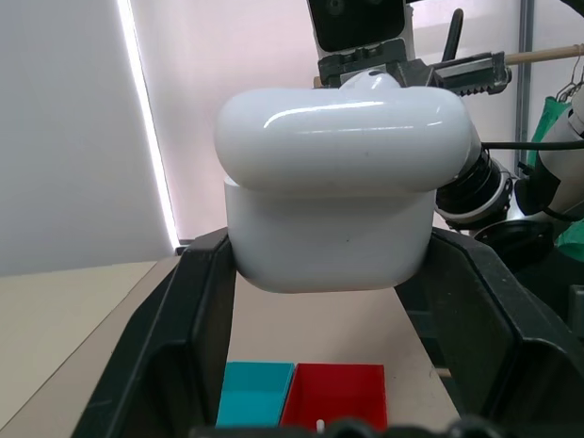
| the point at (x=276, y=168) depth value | 6.9 cm |
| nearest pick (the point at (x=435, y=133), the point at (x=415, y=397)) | the point at (x=435, y=133) |
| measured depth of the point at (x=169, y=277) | 7.4 cm |
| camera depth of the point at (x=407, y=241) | 8.5 cm |
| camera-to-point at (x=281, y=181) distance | 7.1 cm |
